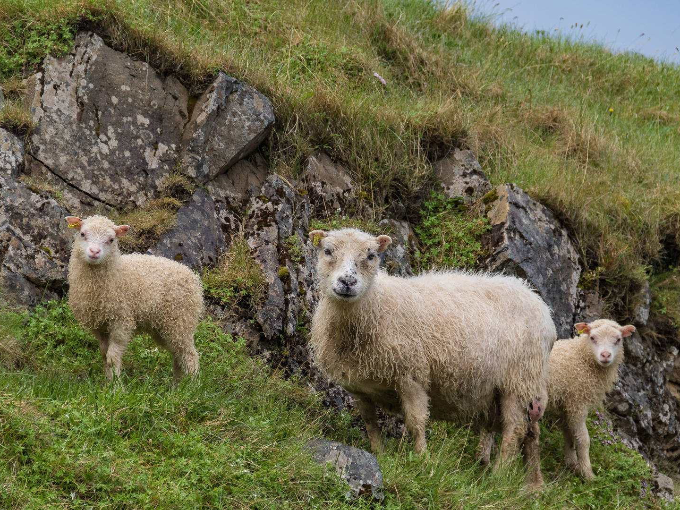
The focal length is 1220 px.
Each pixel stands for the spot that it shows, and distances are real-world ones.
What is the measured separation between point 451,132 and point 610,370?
5081 millimetres

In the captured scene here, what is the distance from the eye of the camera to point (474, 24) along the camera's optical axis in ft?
92.9

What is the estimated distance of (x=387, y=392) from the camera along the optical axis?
36.8 feet

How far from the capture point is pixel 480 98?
22645 mm

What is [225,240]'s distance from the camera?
14.3 meters

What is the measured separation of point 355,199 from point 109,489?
952cm

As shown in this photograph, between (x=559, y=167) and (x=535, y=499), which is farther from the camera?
(x=559, y=167)

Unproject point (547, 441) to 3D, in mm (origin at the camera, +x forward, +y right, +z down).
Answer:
(15121, 2567, 2310)

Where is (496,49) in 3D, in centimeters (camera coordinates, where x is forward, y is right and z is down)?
(2765, 355, -465)

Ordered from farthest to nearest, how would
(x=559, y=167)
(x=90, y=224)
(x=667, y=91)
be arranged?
(x=667, y=91)
(x=559, y=167)
(x=90, y=224)

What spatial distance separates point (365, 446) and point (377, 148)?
621cm

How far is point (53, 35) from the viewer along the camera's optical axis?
1423 centimetres

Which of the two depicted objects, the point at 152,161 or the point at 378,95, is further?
the point at 378,95

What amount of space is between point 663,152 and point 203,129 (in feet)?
40.9

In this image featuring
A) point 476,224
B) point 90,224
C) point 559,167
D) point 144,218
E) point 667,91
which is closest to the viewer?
point 90,224

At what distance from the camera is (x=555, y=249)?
16929mm

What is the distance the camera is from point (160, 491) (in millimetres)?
7219

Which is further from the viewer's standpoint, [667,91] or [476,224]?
[667,91]

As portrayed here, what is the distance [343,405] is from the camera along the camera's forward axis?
43.7 feet

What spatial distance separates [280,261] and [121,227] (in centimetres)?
419

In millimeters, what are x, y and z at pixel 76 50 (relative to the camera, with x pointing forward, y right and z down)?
(14415, -3126, -2421)

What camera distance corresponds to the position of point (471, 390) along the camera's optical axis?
1172cm

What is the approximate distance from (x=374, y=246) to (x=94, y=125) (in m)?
4.70
